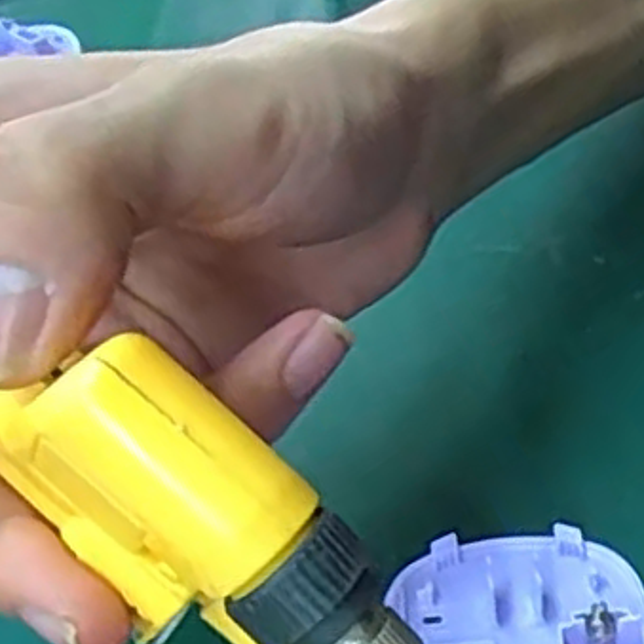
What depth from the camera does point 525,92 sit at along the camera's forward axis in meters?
0.25

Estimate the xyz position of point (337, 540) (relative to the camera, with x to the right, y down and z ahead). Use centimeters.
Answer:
(0.2, 3.0, 14.8)

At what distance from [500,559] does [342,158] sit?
0.319 ft

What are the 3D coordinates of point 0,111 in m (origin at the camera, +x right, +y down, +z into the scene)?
(-0.051, -0.034, 0.185)

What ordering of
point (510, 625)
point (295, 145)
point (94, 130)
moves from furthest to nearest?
1. point (510, 625)
2. point (295, 145)
3. point (94, 130)

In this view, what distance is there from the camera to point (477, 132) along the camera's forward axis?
0.773 ft

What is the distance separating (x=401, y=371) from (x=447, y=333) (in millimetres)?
17

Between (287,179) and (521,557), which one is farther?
(521,557)

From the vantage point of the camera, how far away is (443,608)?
0.22m

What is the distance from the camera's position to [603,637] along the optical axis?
0.657 feet

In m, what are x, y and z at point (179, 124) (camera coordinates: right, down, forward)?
(-0.020, -0.028, 0.160)

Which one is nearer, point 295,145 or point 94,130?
point 94,130

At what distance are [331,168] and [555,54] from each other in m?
0.10

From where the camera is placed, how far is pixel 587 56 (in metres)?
0.26

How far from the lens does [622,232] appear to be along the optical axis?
1.052 ft

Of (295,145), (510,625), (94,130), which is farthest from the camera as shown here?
(510,625)

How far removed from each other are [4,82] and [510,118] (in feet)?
0.36

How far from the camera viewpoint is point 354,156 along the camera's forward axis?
18.6cm

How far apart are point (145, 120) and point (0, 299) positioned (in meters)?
0.03

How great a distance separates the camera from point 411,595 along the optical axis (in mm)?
225

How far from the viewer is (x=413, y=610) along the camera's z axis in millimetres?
224

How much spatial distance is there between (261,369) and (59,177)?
51 mm

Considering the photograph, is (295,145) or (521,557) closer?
(295,145)
